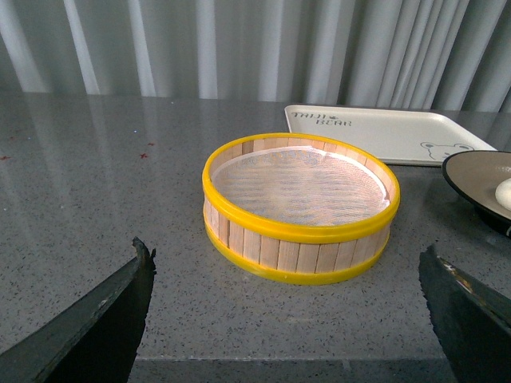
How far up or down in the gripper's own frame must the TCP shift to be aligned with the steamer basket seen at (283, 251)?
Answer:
11 cm down.
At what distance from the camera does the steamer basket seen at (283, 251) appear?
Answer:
28 cm.
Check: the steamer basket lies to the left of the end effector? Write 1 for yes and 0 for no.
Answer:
0
